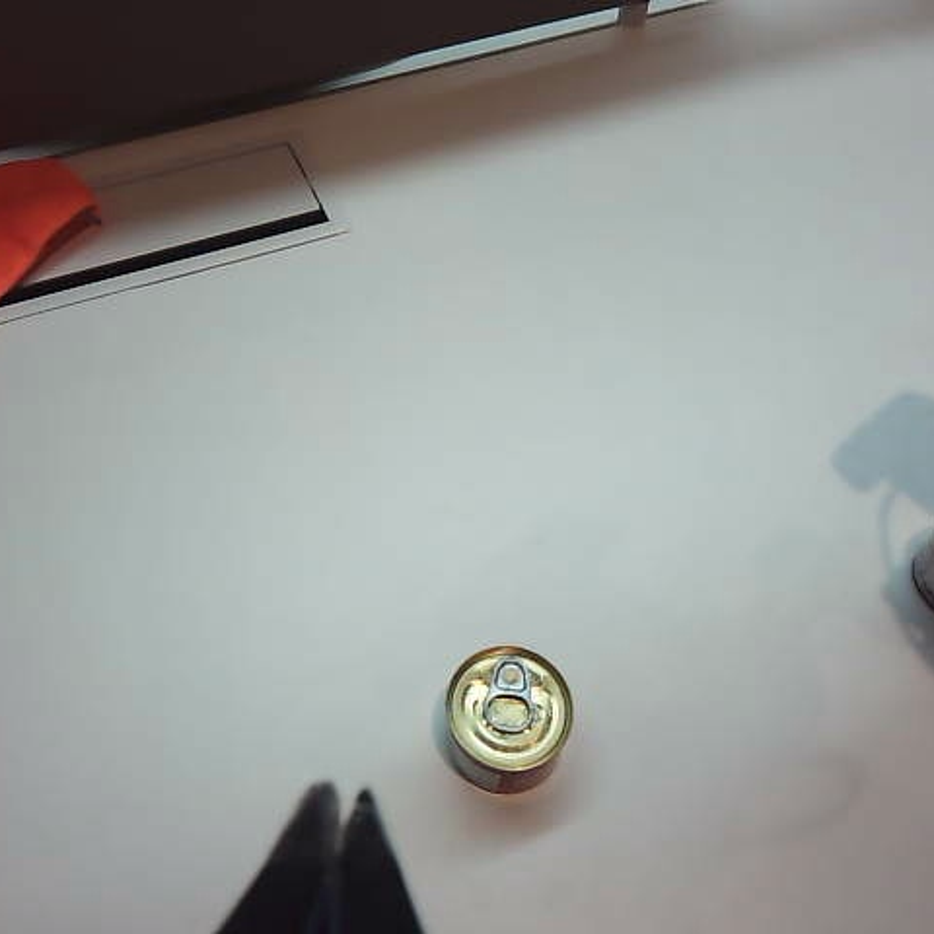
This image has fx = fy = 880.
Input: What does the can near (510, 701) measure across, in m? Just the number.
Output: 0.048
Input: distance from camera to the can near (510, 701), in m? Just the number.
Output: 0.347
